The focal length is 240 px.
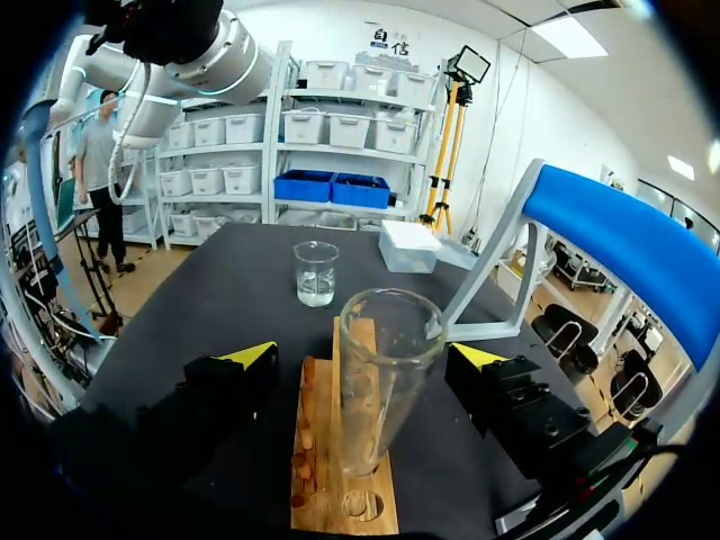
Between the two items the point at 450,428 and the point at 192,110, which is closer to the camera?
the point at 450,428

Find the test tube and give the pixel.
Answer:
(383,372)

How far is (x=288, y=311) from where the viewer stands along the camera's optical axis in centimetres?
33.6

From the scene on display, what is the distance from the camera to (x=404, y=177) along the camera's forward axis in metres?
2.172

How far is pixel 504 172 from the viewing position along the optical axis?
218.4 cm

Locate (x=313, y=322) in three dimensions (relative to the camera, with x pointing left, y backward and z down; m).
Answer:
(0.073, -0.324, 0.083)

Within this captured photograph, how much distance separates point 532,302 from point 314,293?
230.1cm

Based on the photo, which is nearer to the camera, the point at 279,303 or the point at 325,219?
the point at 279,303

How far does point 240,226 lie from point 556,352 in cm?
138.2

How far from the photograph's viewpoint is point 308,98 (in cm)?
153.4

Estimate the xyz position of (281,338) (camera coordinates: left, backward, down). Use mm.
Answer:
(109, -287, 98)

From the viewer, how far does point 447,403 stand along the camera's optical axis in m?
0.227

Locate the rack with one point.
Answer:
(317, 451)

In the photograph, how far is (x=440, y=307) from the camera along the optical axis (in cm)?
39.0

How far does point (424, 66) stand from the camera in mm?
1622

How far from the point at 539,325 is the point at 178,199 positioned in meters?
2.726

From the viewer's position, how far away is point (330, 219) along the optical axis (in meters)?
2.063

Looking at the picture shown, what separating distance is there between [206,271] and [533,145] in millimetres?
3159

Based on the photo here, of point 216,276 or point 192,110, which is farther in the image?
point 192,110
